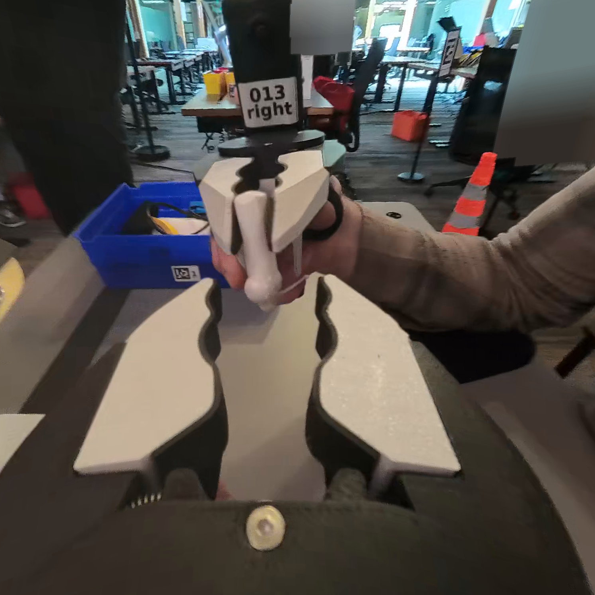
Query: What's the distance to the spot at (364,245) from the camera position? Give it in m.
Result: 0.303 m
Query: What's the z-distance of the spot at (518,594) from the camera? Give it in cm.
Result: 4.7 cm
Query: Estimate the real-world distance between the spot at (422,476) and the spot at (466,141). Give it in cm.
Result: 294.7 cm
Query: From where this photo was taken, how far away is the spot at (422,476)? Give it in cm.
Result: 6.2 cm
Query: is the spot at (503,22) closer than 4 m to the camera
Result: no
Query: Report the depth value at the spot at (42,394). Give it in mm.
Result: 336 mm
